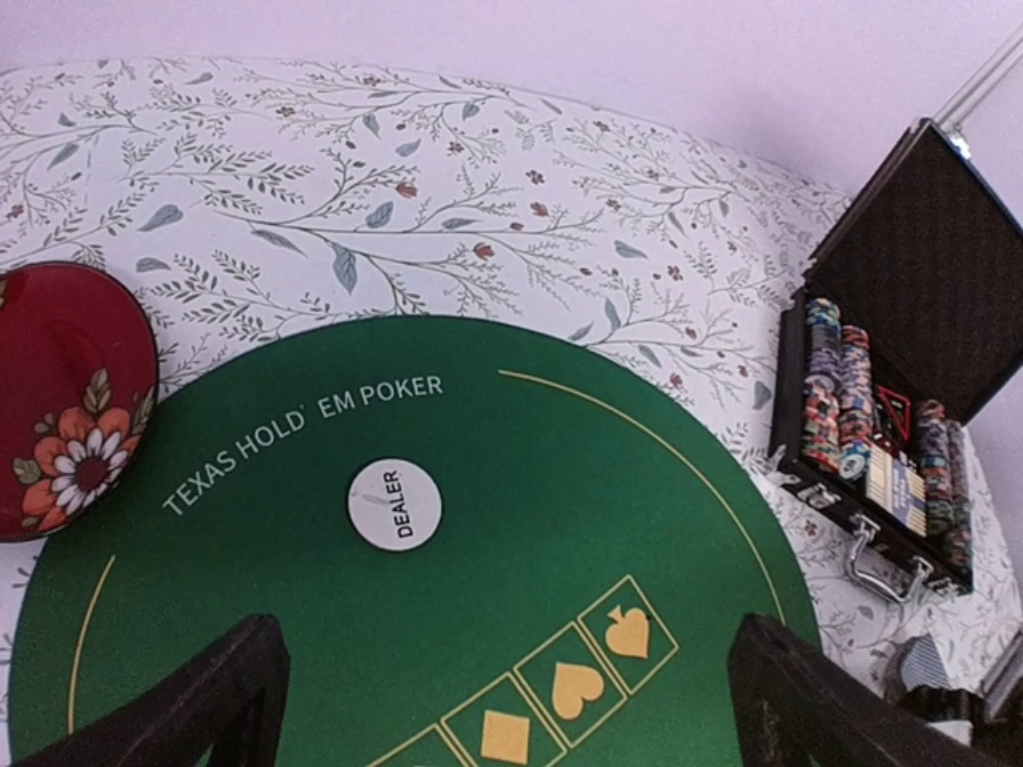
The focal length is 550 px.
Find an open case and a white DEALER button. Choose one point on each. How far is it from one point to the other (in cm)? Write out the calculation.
Open case: pixel (943, 306), depth ≈ 43.0 cm
White DEALER button: pixel (394, 505), depth ≈ 26.1 cm
Difference across the image ≈ 52.0 cm
Depth difference = 43.0 - 26.1 = 16.9 cm
Distance = sqrt(difference across the image^2 + depth difference^2) = sqrt(52.0^2 + 16.9^2) = 54.7 cm
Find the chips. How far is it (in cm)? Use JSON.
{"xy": [855, 384], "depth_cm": 40.3}
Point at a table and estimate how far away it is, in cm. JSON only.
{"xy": [402, 208], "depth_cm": 36.3}
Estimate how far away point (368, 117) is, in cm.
39.8
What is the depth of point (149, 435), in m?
0.232
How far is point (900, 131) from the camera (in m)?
0.611
